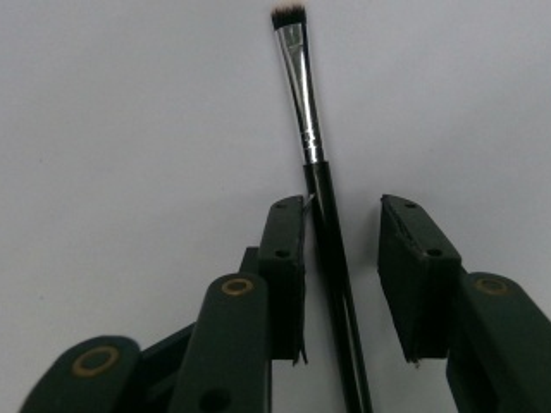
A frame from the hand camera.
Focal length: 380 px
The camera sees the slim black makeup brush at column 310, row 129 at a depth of 11 centimeters.
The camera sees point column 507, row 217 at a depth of 11 centimeters.
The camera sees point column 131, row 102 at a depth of 12 centimeters.
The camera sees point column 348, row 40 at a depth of 11 centimeters.
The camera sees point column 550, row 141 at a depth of 10 centimeters.
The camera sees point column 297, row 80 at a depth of 11 centimeters.
